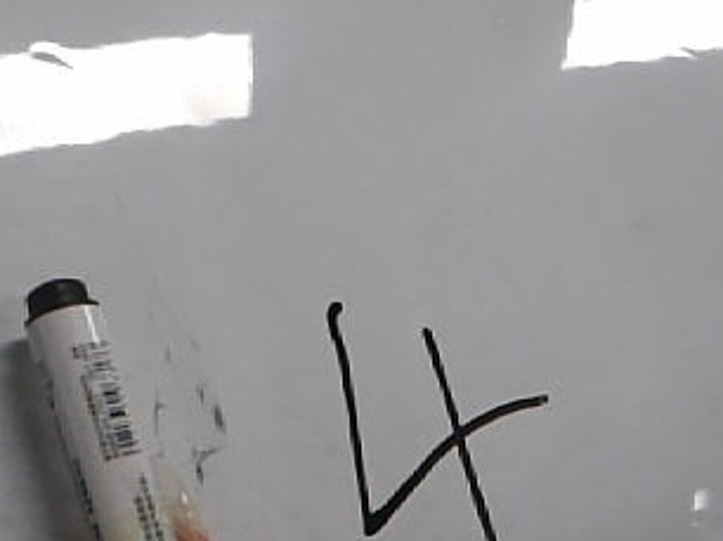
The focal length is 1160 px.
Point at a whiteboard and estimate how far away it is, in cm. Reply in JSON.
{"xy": [667, 100], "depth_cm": 39.7}
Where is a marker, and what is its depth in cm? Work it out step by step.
Location: (131, 537)
Endpoints: (88, 531), (165, 507)
Size in the image = sqrt((165 - 88)**2 + (531 - 507)**2) = 81 px
Real size ~ 1.6 cm
Distance from the camera = focal length * real size / size in the image = 1160 * 1.6 / 81 = 22.9 cm
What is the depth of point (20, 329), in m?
0.263
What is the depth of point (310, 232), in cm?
30.9
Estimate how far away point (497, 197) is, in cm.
34.6
